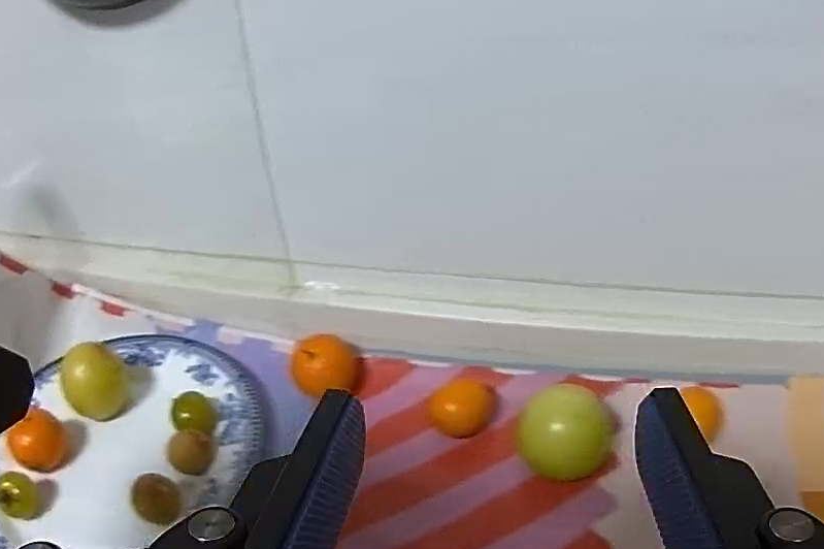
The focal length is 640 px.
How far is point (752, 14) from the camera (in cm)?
26.6
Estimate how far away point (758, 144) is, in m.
0.30
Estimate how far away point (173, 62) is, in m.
0.34
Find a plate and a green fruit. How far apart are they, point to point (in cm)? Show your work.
Plate: pixel (87, 515), depth ≈ 27.9 cm
Green fruit: pixel (562, 431), depth ≈ 29.9 cm
Gap across the image ≈ 27.2 cm
Depth gap = 29.9 − 27.9 = 2.0 cm
Straight-line distance = √(gap across the image² + depth gap²) = √(27.2² + 2.0²) = 27.3 cm
